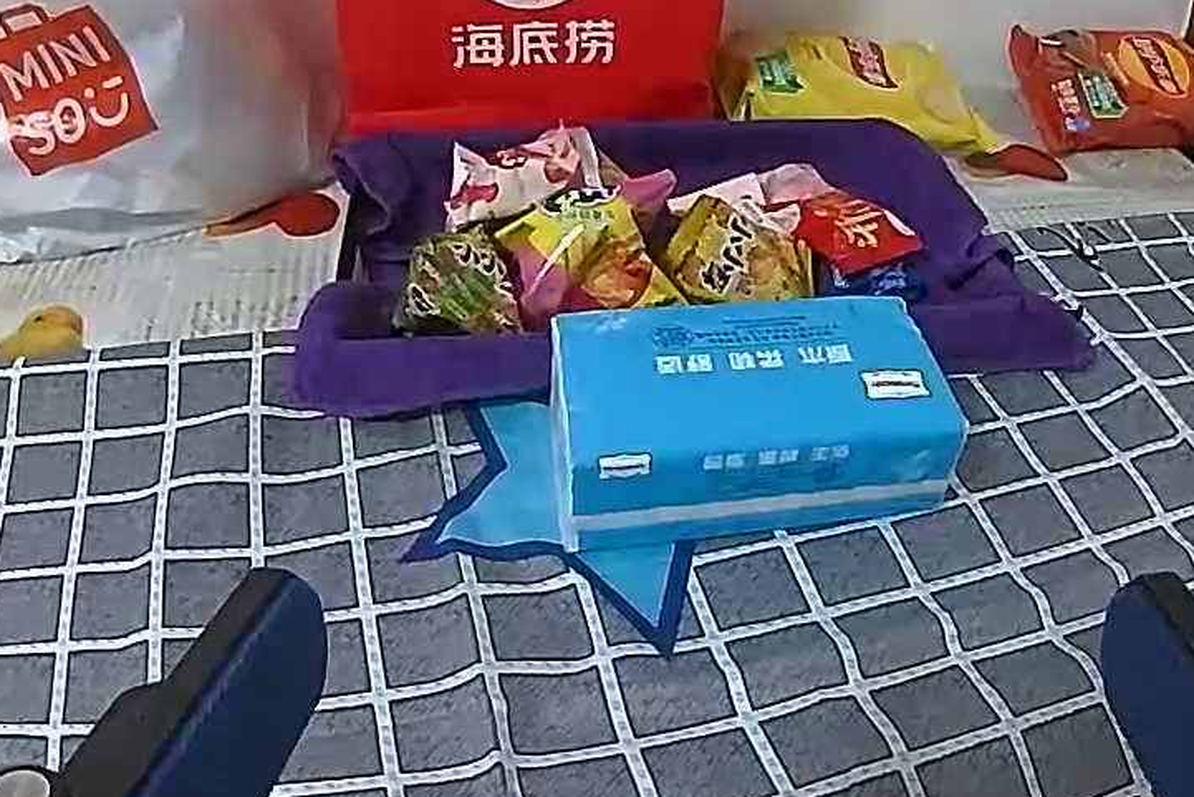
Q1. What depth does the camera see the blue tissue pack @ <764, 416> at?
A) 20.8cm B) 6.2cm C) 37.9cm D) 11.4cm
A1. C

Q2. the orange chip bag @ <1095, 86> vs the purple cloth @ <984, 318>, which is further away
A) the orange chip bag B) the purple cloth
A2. A

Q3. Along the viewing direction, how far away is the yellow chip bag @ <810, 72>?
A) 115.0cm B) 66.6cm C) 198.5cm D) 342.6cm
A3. B

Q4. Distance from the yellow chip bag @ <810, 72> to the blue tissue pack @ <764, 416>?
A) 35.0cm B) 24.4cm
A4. A

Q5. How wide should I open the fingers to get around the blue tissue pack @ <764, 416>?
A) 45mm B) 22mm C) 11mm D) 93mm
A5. D

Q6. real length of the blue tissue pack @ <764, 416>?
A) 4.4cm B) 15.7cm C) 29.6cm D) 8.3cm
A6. B

